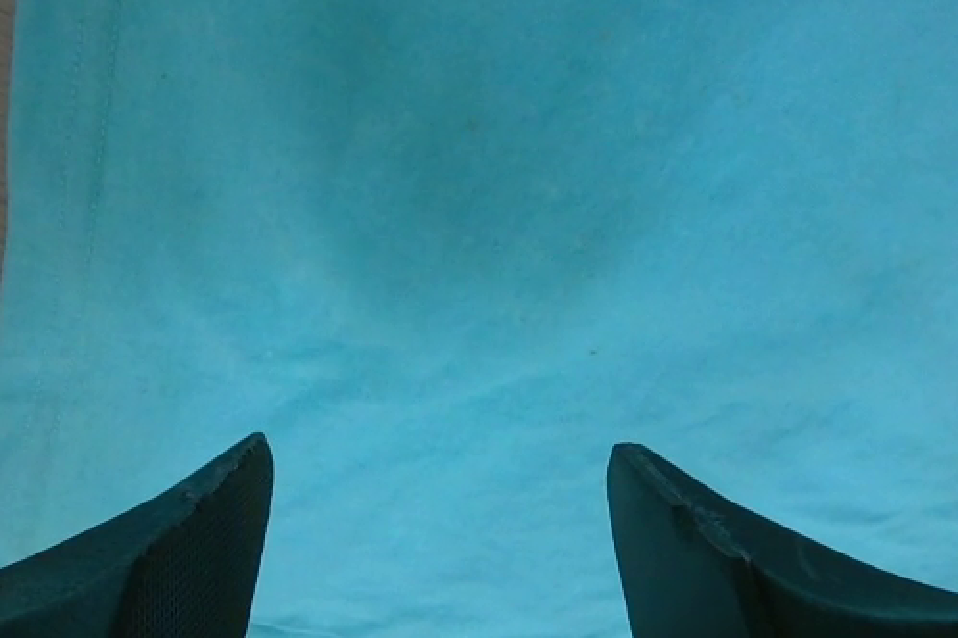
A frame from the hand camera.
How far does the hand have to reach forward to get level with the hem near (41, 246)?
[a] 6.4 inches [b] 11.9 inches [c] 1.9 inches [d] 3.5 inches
c
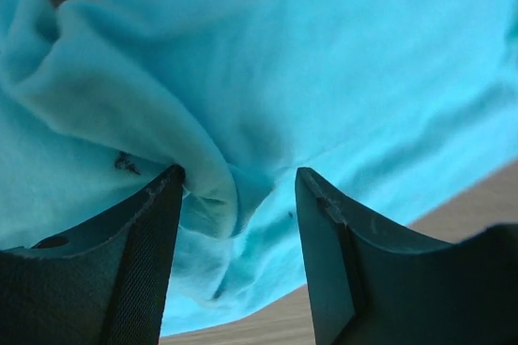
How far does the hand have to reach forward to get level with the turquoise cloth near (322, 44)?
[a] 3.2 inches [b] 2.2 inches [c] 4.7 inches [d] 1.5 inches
d
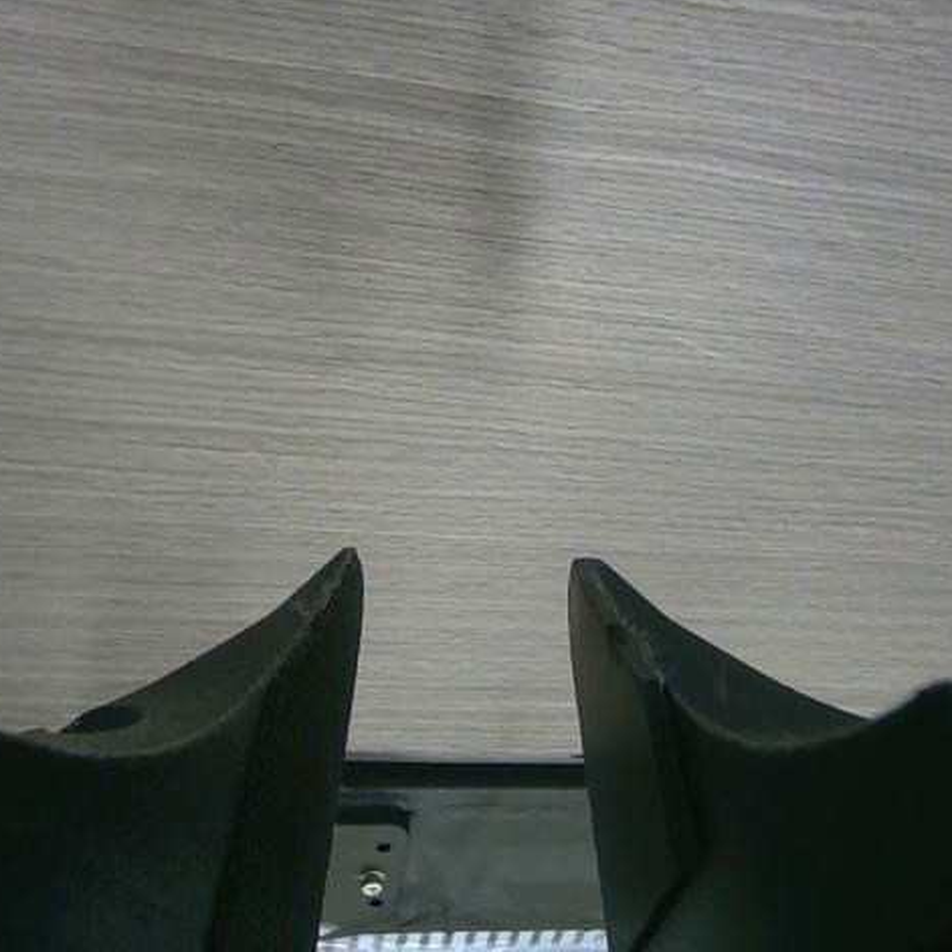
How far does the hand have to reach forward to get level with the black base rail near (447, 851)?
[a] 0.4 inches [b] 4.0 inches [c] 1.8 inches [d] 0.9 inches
a
